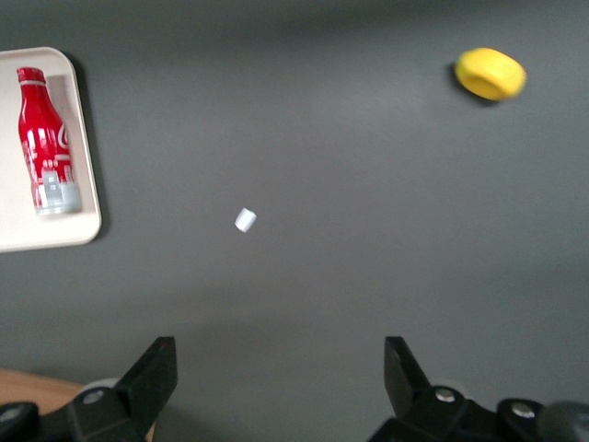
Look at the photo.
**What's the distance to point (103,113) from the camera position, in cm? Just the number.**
50.5

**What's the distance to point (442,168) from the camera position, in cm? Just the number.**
50.2

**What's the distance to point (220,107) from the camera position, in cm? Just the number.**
49.9

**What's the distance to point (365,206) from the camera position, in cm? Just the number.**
51.1

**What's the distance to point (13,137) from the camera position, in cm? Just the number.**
50.7

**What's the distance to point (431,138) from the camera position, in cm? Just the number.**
49.8

